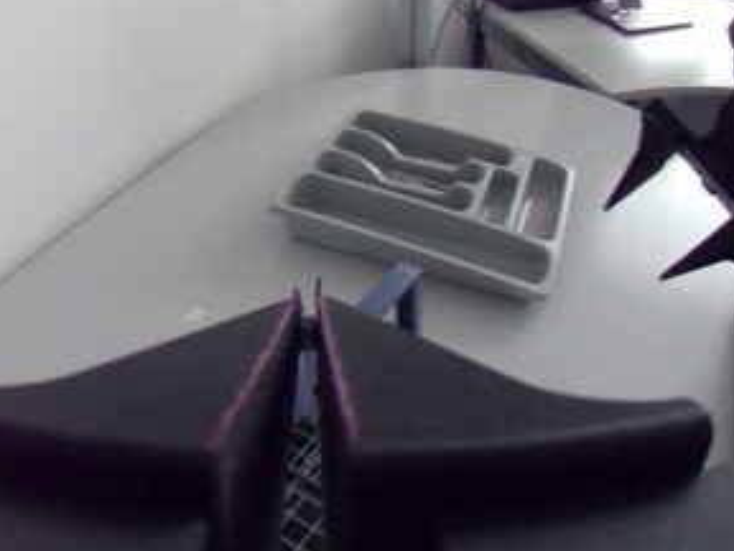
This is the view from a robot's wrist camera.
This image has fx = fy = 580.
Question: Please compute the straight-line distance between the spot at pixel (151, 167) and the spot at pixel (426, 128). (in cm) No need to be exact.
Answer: Just about 45 centimetres.

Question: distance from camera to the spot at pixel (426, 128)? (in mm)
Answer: 870 millimetres.

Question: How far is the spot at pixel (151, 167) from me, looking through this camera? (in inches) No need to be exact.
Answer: The depth is 35 inches.

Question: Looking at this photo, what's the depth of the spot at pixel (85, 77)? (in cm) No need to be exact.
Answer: Maybe 70 centimetres.

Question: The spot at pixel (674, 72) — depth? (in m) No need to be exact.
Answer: Close to 1.17 metres.

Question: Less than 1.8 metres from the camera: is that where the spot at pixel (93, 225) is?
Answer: Yes.

